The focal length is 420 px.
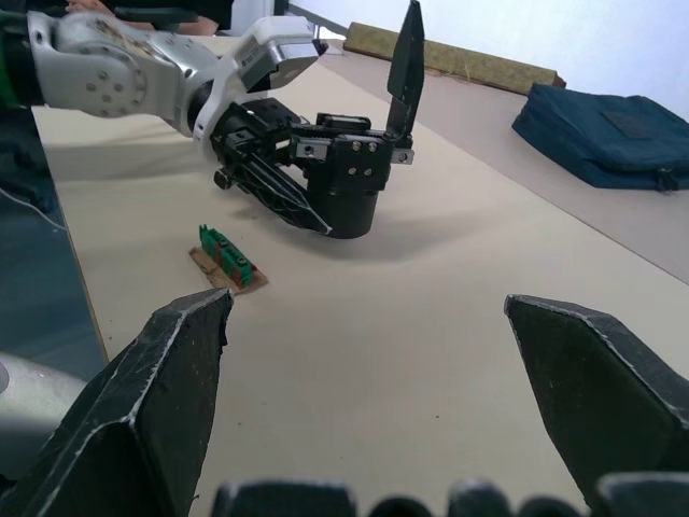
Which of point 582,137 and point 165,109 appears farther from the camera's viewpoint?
point 582,137

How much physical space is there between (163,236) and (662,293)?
0.35 meters

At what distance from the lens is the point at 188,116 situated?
12.11 inches

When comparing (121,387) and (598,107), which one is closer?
(121,387)

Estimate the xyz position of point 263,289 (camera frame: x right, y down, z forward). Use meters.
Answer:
(-0.048, 0.019, 0.245)

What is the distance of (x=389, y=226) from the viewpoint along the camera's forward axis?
32.0 cm

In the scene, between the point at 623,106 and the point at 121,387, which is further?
the point at 623,106

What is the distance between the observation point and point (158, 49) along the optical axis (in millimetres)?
291

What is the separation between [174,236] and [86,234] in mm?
52

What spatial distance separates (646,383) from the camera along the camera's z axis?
6.2 cm

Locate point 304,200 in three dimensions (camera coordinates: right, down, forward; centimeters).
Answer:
(-2.8, -3.6, 27.6)

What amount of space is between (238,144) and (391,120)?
0.10 metres

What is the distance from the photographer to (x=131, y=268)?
24.2 cm

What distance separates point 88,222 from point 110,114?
0.08m

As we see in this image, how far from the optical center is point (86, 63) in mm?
269

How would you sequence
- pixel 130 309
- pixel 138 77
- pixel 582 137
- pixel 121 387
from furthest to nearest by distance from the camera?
pixel 582 137, pixel 138 77, pixel 130 309, pixel 121 387

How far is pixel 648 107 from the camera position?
1.918 ft

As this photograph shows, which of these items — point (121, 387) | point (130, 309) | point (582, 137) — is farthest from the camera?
point (582, 137)

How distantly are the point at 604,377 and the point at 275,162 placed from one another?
0.808ft

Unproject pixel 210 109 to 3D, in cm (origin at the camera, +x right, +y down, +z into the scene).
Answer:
(-9.1, -9.8, 28.2)

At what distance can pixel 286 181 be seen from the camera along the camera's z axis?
10.88 inches

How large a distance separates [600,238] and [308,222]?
253 mm

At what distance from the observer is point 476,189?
0.40 m
